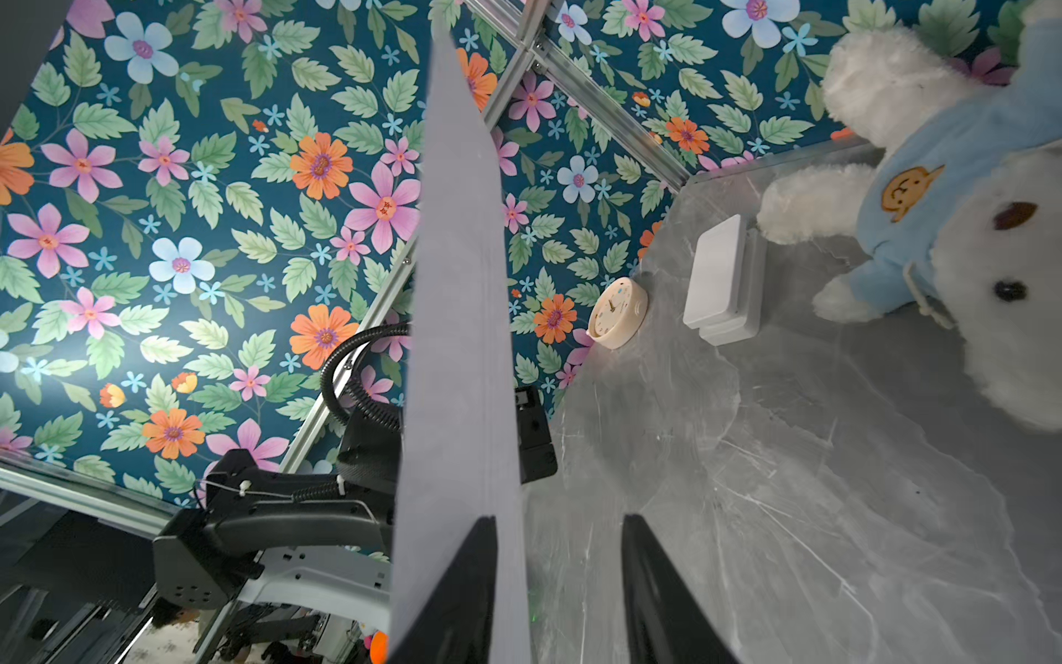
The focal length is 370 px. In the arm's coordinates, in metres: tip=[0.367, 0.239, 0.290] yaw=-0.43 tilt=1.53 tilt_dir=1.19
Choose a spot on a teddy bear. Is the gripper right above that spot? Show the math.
Teddy bear: at (953, 215)
Spot straight below the gripper: below the image
Offset right in the image ~ 0.172 m
Offset up in the image ~ 0.163 m
Image right, in the arm's axes = (cos(yaw), sin(yaw)) = (cos(-0.43), sin(-0.43)) = (0.909, -0.417)
Image up, in the arm's axes = (-sin(yaw), cos(yaw)) = (0.417, 0.909)
Move = offset right * image right + offset up * image up = 0.172 * (0.909, -0.417) + 0.163 * (0.417, 0.909) = (0.224, 0.076) m
New position = tip + move = (0.367, 0.239) + (0.224, 0.076) = (0.591, 0.315) m
Length of the move = sqrt(0.224**2 + 0.076**2) = 0.237 m
Lined up (within 0.02 m)? 0.237 >= 0.02, so no
